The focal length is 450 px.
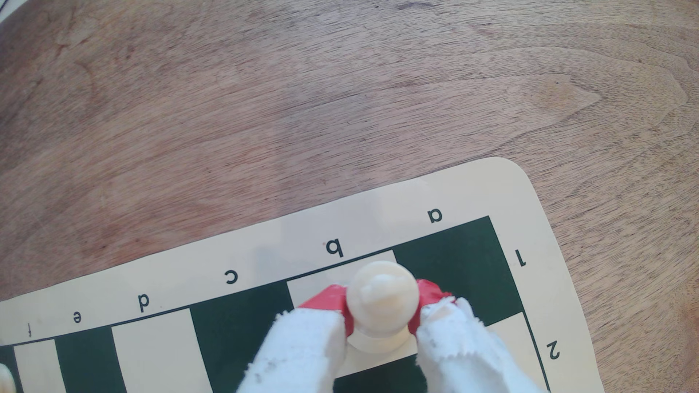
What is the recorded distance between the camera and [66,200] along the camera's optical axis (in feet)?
0.522

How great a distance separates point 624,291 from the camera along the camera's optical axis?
0.148m

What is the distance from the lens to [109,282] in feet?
0.481

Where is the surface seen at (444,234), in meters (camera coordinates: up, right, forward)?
(-0.010, 0.027, 0.156)

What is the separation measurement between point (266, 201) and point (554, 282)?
0.359ft

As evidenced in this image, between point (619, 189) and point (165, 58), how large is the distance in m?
0.217

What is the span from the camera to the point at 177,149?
168mm

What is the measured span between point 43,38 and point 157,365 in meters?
0.237

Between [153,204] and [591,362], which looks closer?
[591,362]

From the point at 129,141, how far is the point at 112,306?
7.3cm

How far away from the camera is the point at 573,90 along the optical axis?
0.181m

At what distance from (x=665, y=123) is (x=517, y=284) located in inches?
5.01

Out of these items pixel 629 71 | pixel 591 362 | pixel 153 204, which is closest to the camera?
pixel 591 362

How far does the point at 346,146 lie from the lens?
169 millimetres

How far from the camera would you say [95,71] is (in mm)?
185

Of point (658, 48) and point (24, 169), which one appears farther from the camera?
point (658, 48)

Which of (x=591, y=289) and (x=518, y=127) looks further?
(x=518, y=127)

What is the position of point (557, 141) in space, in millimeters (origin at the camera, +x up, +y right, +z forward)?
(27, 79, 172)

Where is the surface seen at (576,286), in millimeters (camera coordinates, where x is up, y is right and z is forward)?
(-31, 78, 149)

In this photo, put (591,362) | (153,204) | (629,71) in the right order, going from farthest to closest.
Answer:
(629,71)
(153,204)
(591,362)

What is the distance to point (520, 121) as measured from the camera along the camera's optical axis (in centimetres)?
17.4

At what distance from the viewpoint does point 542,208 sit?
0.160 meters

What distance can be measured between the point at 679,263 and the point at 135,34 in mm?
293
